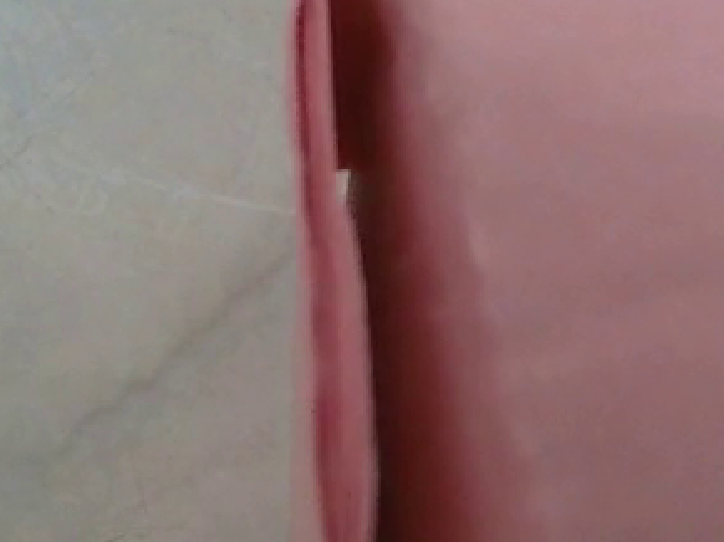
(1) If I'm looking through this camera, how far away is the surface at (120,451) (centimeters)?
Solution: 13.1
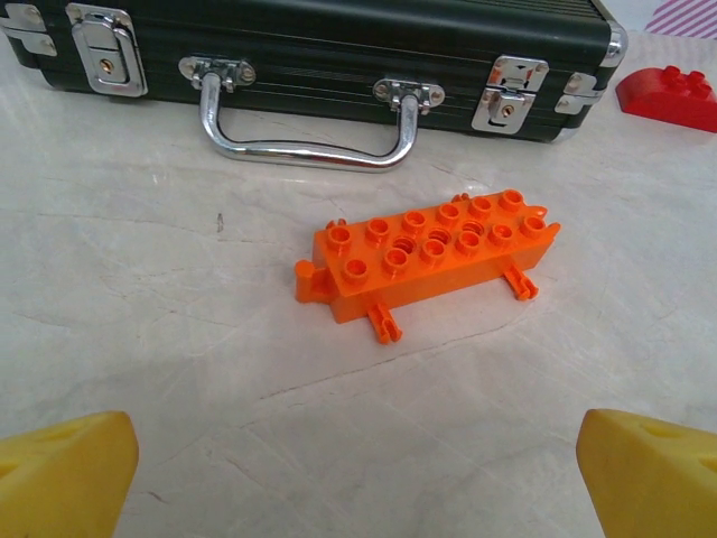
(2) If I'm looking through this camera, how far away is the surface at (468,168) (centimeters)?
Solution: 23.5
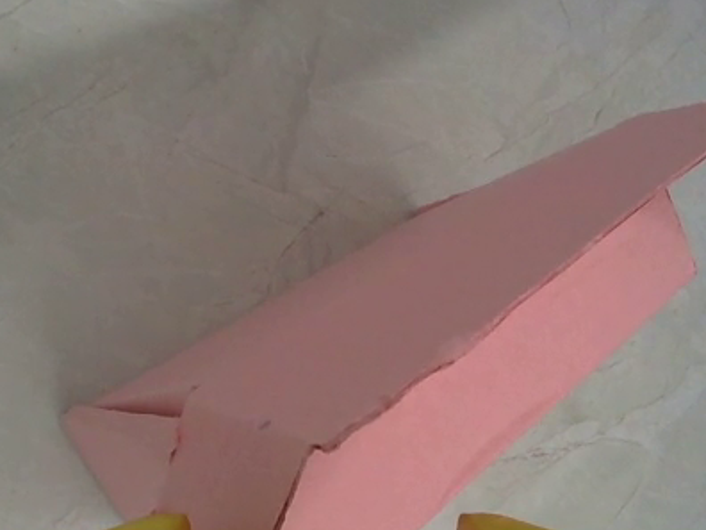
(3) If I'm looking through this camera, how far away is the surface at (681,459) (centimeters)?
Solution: 35.1
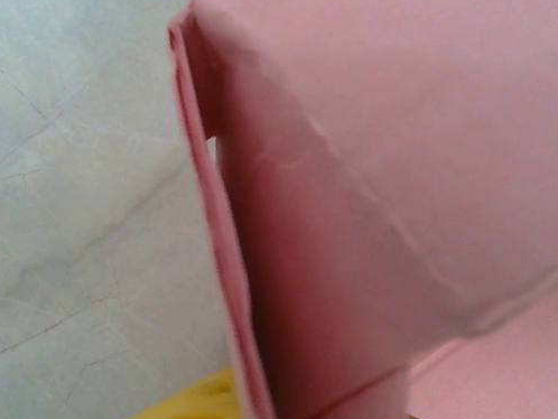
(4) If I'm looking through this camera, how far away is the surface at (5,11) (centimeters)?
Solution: 14.1
